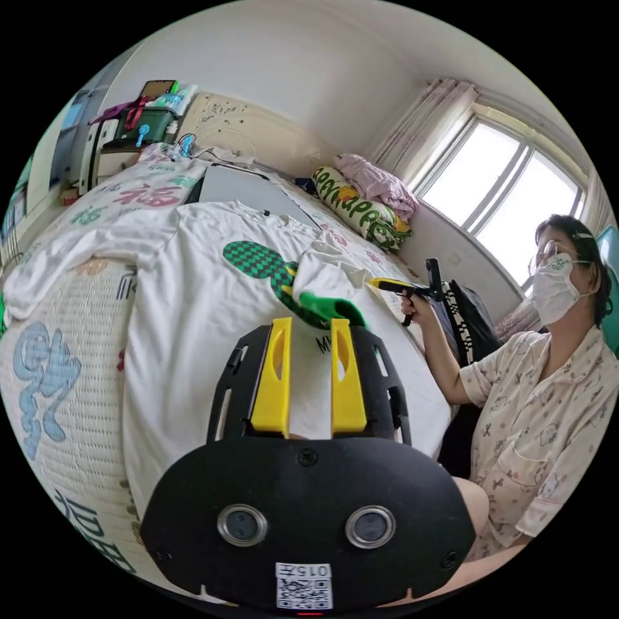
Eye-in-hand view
<question>Can you see whether pixel (173, 337) or pixel (342, 236) is farther from the camera?</question>
<answer>pixel (342, 236)</answer>
<question>Which is closer: pixel (434, 365), pixel (360, 392)?</question>
<answer>pixel (360, 392)</answer>
<question>For this photo, is pixel (287, 275) or pixel (278, 235) closer to the camera?</question>
<answer>pixel (287, 275)</answer>
<question>Please determine how far apart pixel (173, 337) and pixel (342, 236) are. In m, please. Roughly is fine. Just the number.</question>
<answer>1.09</answer>
